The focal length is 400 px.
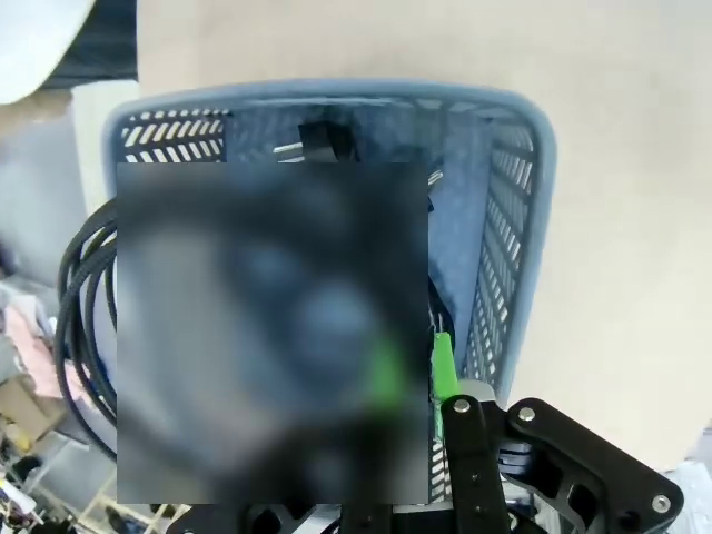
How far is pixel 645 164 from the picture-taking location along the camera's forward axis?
9.36 inches

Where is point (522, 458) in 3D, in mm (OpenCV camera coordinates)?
(45, 51, 97)

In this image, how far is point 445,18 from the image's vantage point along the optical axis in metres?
0.23

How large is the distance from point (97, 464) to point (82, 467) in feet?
1.12

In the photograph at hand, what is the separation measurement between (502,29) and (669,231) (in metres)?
0.20

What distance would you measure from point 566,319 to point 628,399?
127 millimetres

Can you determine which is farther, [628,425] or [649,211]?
[628,425]

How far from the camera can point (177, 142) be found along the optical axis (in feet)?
0.78

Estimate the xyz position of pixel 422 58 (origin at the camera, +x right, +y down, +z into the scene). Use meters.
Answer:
(0.044, -0.146, 0.246)

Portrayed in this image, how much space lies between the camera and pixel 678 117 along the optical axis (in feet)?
0.71

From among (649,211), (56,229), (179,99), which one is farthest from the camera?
(56,229)

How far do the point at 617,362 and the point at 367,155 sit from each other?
0.925ft

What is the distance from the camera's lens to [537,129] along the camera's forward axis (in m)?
0.14

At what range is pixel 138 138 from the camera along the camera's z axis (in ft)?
0.66

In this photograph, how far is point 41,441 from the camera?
2374mm

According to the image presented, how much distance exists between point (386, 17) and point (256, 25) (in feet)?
0.32

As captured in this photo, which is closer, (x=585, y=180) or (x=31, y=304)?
(x=585, y=180)

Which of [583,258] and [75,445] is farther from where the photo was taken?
[75,445]

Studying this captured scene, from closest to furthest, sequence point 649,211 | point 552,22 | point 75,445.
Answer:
point 552,22 → point 649,211 → point 75,445

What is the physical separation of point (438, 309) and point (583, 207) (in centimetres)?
13.5

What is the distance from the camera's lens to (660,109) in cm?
21.8

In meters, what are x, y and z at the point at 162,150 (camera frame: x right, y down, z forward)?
(-0.122, -0.077, 0.226)

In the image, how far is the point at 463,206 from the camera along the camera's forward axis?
0.919ft
